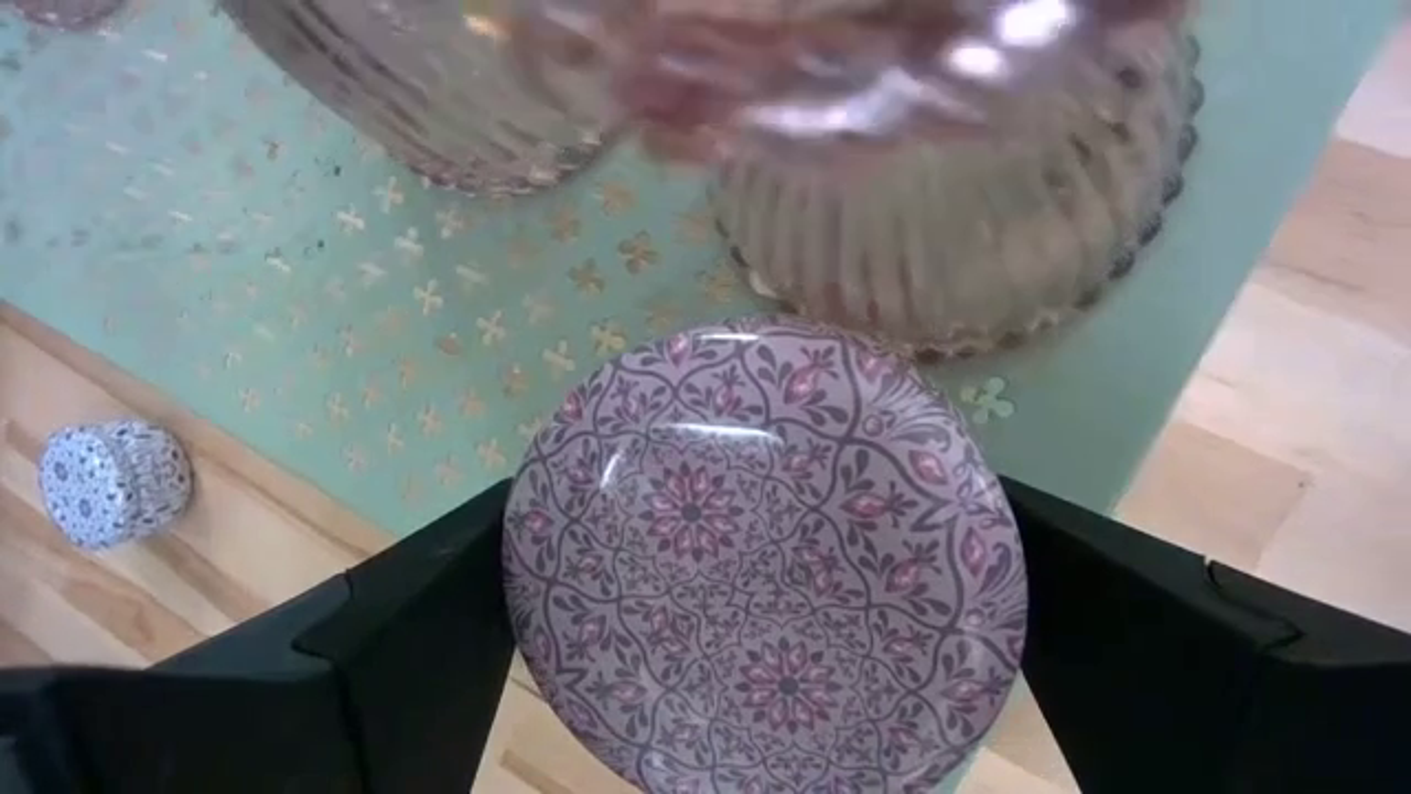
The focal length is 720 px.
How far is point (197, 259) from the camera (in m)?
0.163
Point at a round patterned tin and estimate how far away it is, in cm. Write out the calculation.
Pixel: (766, 587)
Endpoints: (505, 556), (1021, 556)
Span in the image = 1021 − 505 = 516 px
True span ≈ 5.9 cm
Depth = focal length × true span ÷ span in the image = 720 × 5.9 ÷ 516 = 8.2 cm
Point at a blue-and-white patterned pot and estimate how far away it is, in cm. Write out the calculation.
Pixel: (115, 464)
Endpoints: (108, 422), (124, 540)
Span in the image = √((124 − 108)² + (540 − 422)²) = 119 px
True span ≈ 5.8 cm
Depth = focal length × true span ÷ span in the image = 720 × 5.8 ÷ 119 = 35.1 cm
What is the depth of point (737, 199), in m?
0.115
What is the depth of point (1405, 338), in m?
0.197
